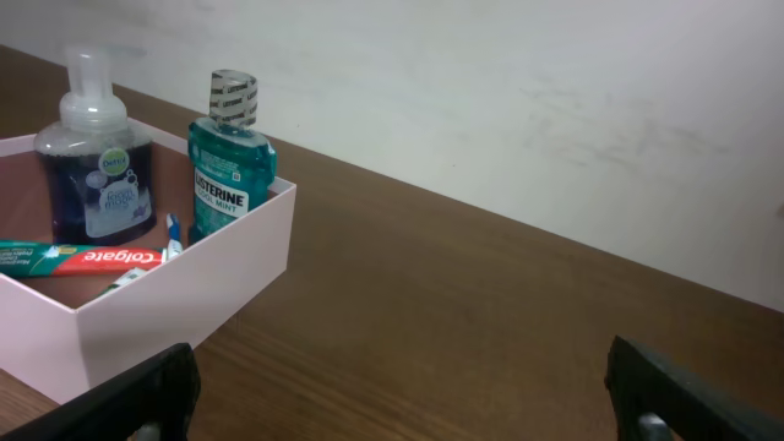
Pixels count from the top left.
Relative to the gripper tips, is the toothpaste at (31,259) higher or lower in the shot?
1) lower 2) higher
2)
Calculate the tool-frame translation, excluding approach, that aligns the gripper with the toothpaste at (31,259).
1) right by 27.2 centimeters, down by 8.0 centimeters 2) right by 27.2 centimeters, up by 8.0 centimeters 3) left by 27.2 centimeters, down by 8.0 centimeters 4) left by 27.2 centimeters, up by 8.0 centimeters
3)
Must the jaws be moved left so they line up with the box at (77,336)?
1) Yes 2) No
1)
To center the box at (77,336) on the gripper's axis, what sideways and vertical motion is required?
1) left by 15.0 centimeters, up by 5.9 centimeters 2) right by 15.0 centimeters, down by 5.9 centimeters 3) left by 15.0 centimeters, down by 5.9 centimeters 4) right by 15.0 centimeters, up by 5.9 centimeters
3)
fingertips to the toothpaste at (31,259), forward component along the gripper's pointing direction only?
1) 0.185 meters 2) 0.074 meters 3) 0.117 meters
1)
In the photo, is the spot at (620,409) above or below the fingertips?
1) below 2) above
1)
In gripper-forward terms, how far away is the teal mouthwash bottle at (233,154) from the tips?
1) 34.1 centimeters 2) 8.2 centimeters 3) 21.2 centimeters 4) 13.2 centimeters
3)
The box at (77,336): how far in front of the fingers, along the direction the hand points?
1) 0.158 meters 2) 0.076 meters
2)
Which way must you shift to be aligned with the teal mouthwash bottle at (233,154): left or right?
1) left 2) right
1)
